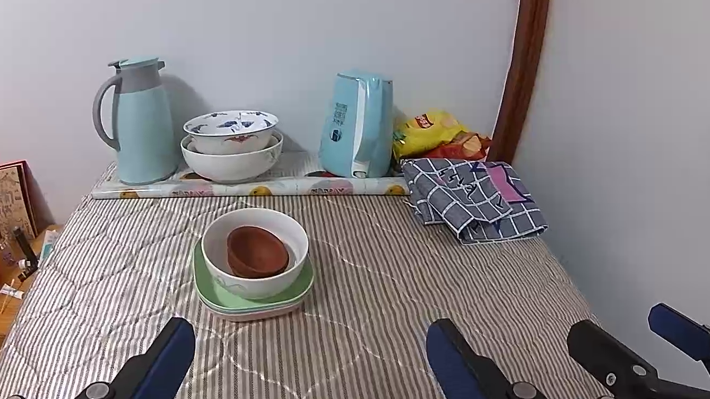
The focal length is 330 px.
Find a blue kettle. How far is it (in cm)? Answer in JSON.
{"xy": [360, 127], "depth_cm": 56.9}
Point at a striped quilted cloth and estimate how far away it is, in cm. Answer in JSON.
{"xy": [343, 372], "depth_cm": 33.2}
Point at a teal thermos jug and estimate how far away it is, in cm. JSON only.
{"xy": [140, 122], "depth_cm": 52.4}
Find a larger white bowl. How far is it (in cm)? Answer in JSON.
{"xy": [232, 165], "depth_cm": 54.1}
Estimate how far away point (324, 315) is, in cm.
39.2
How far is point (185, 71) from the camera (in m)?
0.604
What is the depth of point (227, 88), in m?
0.643
